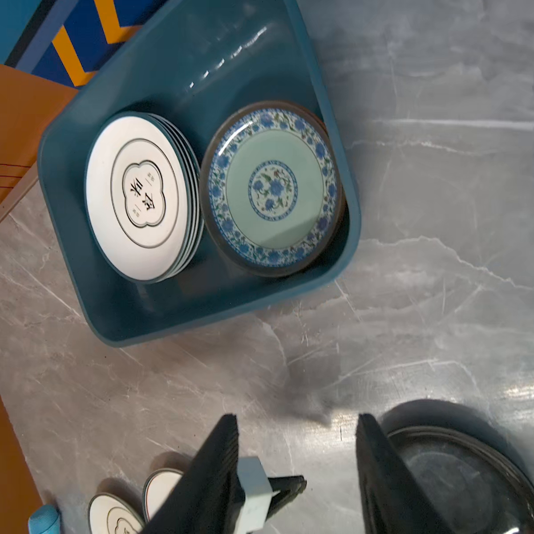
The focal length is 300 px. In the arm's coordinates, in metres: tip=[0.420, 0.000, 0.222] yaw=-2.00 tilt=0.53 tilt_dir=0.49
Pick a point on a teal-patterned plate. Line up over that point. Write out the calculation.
Teal-patterned plate: pixel (273, 190)
Going straight down, the gripper lands at: (386, 281)
Error right in the image ≈ -0.107 m
Error up in the image ≈ 0.081 m
Image right, in the arm's axes = (cos(yaw), sin(yaw)) = (cos(-2.00), sin(-2.00)) = (-0.416, -0.909)
Image up, in the arm's axes = (-sin(yaw), cos(yaw)) = (0.909, -0.416)
Move = error right × image right + error up × image up = -0.107 × (-0.416, -0.909) + 0.081 × (0.909, -0.416) = (0.118, 0.064) m
New position = tip + move = (0.420, 0.000) + (0.118, 0.064) = (0.538, 0.064) m
Distance to move = √(0.118² + 0.064²) = 0.134 m
Lined up to begin with (within 0.02 m)? 0.134 ≥ 0.02, so no
